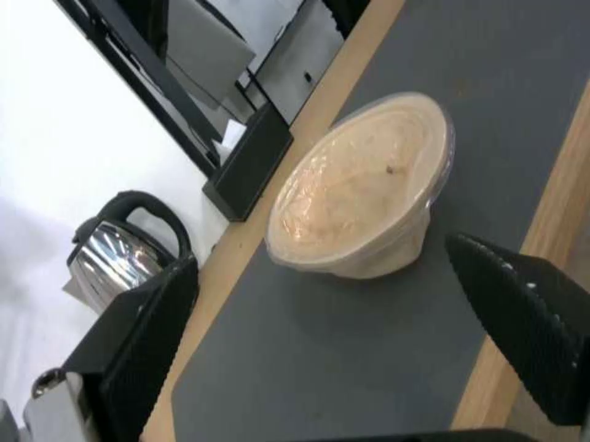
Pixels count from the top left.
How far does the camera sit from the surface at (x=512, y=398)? I'd estimate 0.156 m.
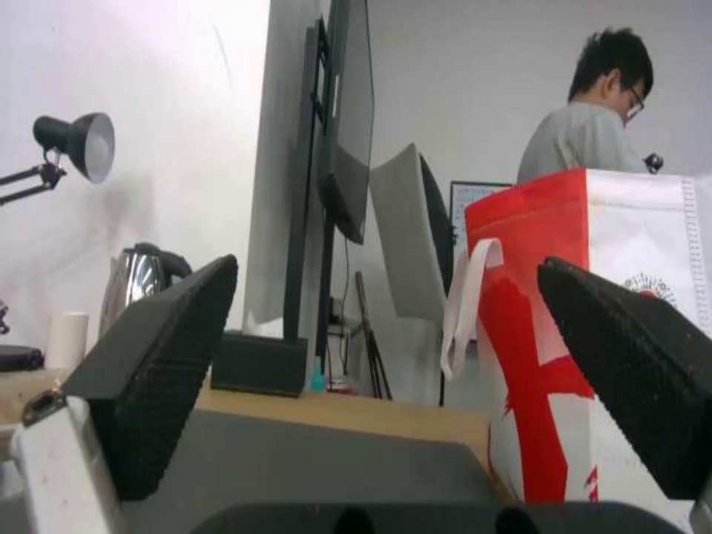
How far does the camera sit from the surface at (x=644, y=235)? I'd estimate 0.322 m.
